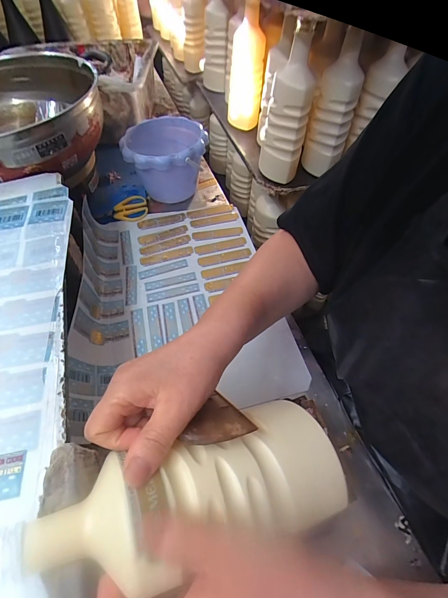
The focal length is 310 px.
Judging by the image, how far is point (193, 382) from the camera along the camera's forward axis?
228 millimetres

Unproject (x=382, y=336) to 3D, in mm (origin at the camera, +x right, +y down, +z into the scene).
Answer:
(135, 32, 265)

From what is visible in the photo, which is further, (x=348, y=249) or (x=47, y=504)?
(x=348, y=249)

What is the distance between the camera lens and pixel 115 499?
0.683ft

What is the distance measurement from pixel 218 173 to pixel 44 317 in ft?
3.083

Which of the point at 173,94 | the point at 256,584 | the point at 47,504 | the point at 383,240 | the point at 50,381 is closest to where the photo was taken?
the point at 256,584

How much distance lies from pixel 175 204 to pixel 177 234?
0.093 m

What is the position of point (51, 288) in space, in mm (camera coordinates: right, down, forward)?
(-193, -12, 347)

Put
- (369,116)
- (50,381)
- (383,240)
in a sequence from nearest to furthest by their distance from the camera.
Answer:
1. (383,240)
2. (50,381)
3. (369,116)

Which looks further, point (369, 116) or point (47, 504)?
point (369, 116)

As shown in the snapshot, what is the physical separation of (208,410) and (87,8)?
137.1cm

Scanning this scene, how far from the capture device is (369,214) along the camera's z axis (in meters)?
0.266

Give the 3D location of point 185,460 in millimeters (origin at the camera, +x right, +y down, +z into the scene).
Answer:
(-27, 114, 219)

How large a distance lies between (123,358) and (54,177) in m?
0.288

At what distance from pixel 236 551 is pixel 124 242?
504mm

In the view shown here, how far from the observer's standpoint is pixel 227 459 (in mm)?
226

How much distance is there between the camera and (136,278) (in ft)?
1.710

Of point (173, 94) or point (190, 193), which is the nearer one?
point (190, 193)

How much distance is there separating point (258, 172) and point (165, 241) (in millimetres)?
255

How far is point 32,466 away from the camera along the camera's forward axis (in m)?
0.247

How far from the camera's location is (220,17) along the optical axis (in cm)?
79.4

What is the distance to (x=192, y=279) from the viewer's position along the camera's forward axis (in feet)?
1.683

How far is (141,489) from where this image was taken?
0.200m
